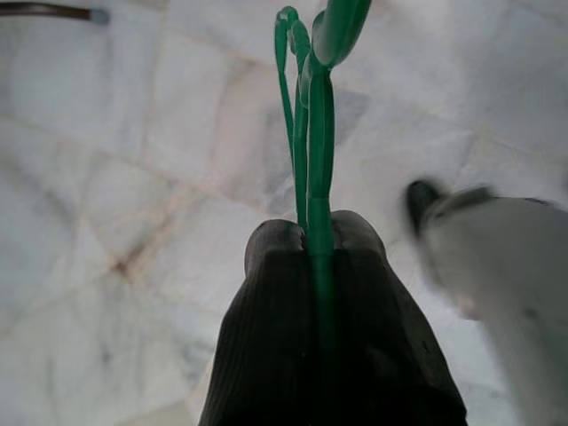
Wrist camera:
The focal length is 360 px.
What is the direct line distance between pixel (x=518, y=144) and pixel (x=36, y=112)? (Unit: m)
About 1.008 meters.
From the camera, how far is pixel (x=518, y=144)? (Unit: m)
About 0.577 meters.
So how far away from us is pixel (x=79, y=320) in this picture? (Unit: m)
About 0.831 meters.
